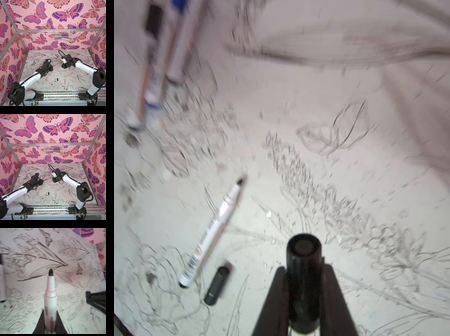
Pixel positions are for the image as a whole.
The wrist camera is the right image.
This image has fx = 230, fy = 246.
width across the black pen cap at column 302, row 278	12 mm.
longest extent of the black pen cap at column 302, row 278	36 mm.
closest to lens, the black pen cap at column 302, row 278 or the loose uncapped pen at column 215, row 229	The black pen cap.
